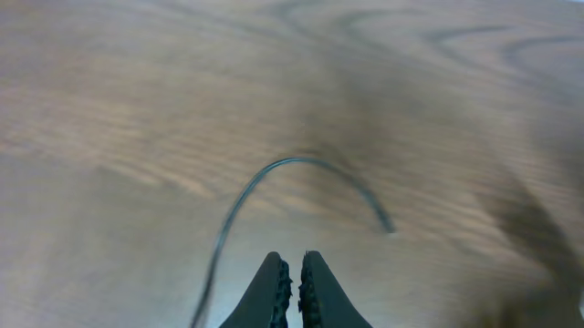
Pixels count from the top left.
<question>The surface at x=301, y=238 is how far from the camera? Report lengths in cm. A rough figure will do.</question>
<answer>The camera is 30 cm from the surface at x=301, y=238.</answer>
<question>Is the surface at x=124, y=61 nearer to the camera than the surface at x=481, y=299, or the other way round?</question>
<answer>It's the surface at x=481, y=299.</answer>
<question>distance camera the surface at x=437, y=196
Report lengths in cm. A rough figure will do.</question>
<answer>It's about 31 cm away.</answer>
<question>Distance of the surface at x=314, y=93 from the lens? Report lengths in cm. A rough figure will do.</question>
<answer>34 cm.</answer>
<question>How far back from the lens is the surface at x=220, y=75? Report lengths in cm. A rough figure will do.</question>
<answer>Around 35 cm.</answer>
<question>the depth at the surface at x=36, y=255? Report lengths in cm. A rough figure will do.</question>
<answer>It's 29 cm away.</answer>
